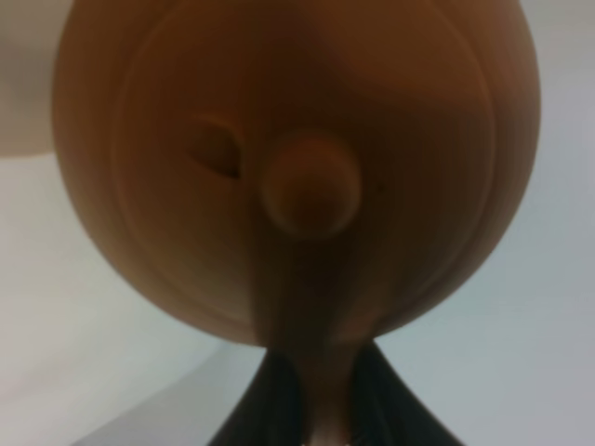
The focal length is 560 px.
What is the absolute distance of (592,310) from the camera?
12.09 inches
